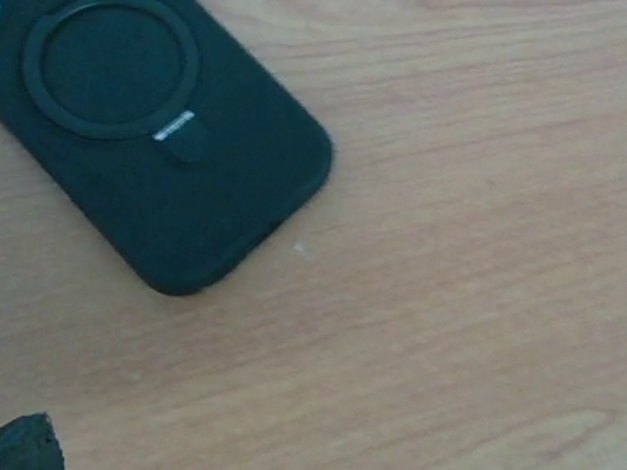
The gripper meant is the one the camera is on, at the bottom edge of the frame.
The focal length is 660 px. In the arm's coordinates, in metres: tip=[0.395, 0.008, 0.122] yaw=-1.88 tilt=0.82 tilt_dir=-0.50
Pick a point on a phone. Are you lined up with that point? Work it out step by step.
Phone: at (173, 137)
Going straight down, the gripper lands at: (307, 463)
Error right in the image ≈ -0.047 m
Error up in the image ≈ 0.097 m
Image right, in the arm's axes = (cos(yaw), sin(yaw)) = (cos(-1.88), sin(-1.88)) = (-0.304, -0.953)
Image up, in the arm's axes = (-sin(yaw), cos(yaw)) = (0.953, -0.304)
Move = error right × image right + error up × image up = -0.047 × (-0.304, -0.953) + 0.097 × (0.953, -0.304) = (0.107, 0.015) m
New position = tip + move = (0.395, 0.008) + (0.107, 0.015) = (0.502, 0.023) m
Length of the move = √(0.107² + 0.015²) = 0.108 m
Lined up (within 0.02 m)? 0.108 ≥ 0.02, so no
